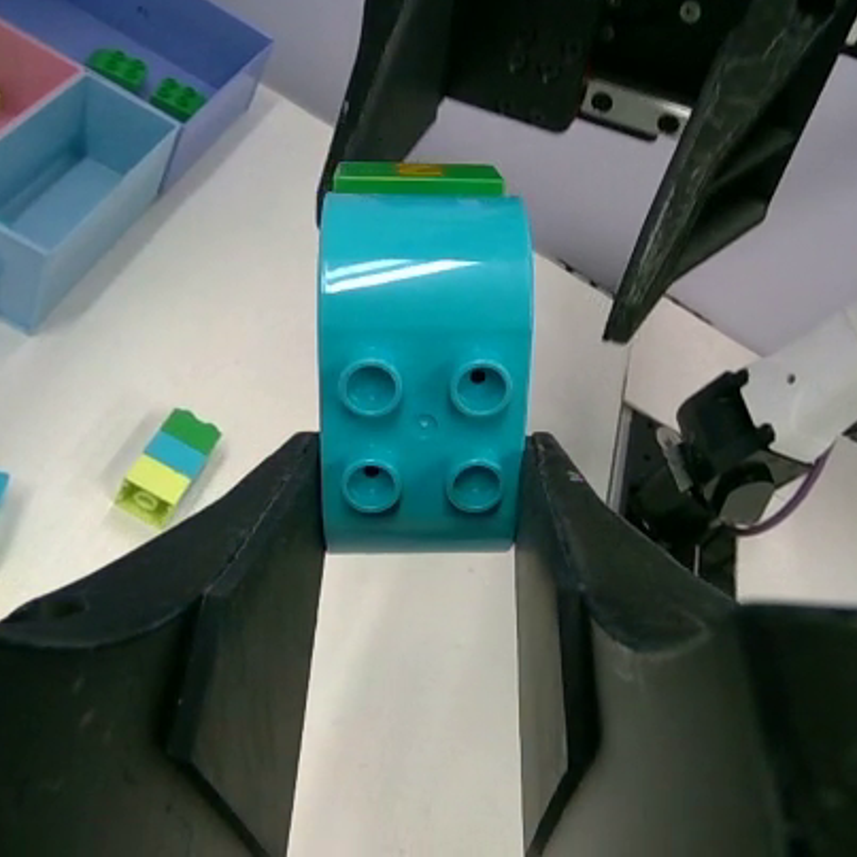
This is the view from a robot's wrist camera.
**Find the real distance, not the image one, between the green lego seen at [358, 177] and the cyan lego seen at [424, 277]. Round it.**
About 3 cm

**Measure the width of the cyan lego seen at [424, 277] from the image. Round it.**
About 3 cm

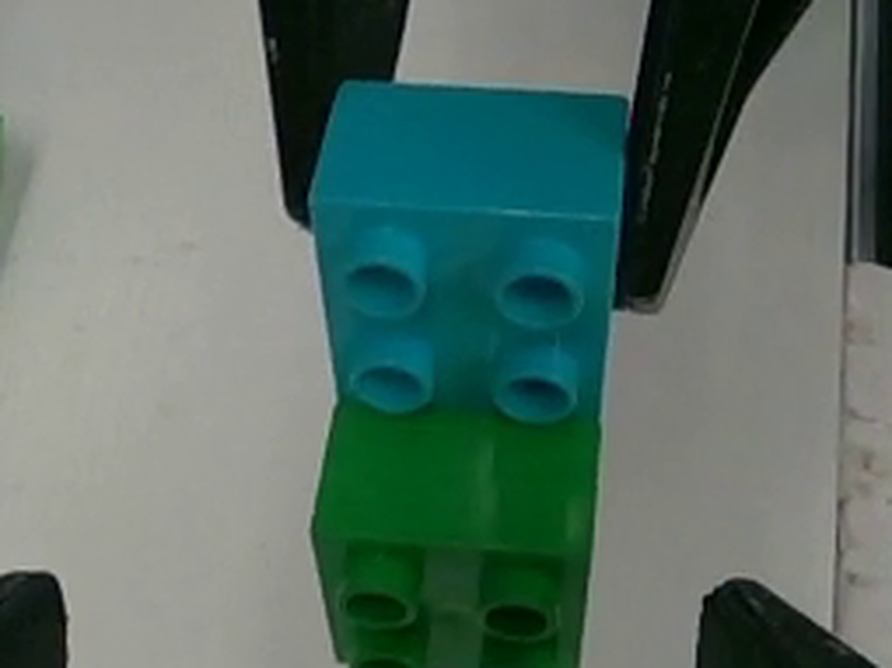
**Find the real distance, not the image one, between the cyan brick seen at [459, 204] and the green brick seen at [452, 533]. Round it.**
About 3 cm

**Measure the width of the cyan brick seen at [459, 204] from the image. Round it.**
About 3 cm

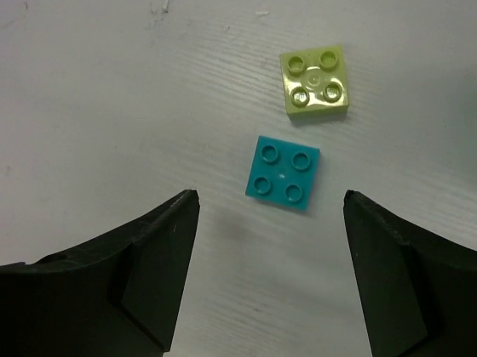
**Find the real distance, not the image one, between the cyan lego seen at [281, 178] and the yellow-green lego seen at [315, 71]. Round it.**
About 6 cm

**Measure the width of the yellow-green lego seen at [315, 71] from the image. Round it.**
About 3 cm

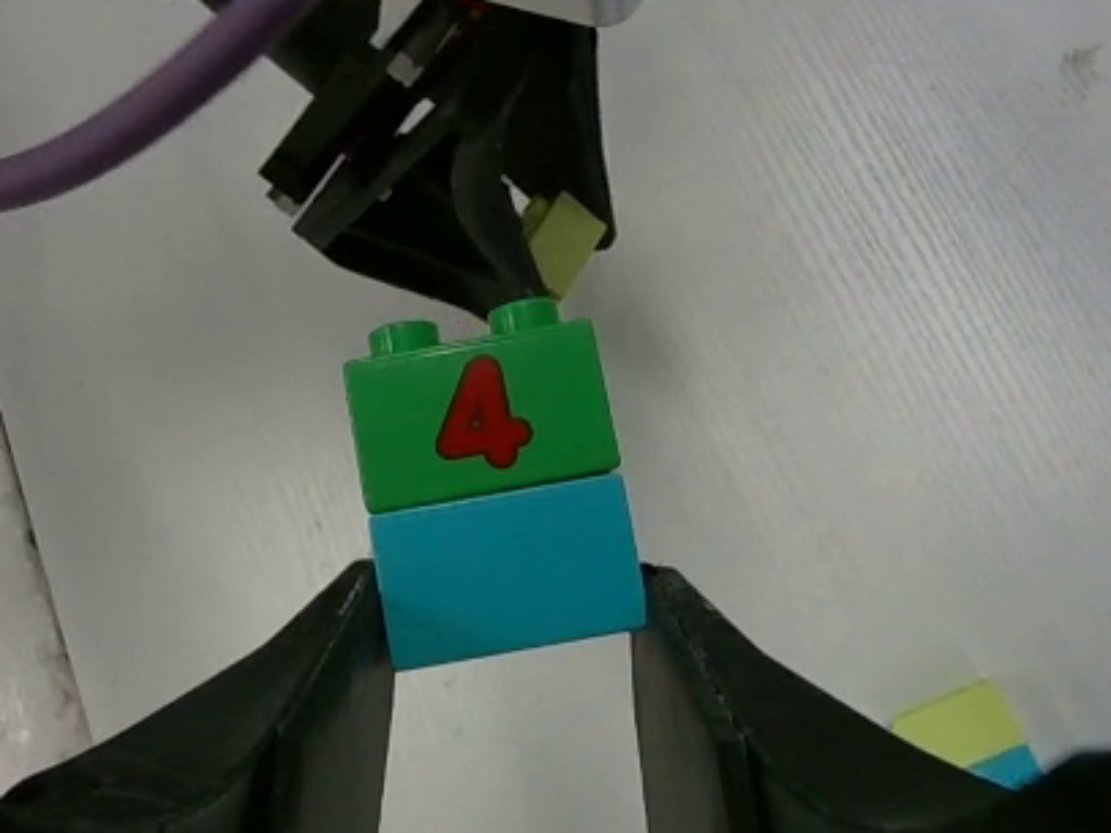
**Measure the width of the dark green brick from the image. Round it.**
About 2 cm

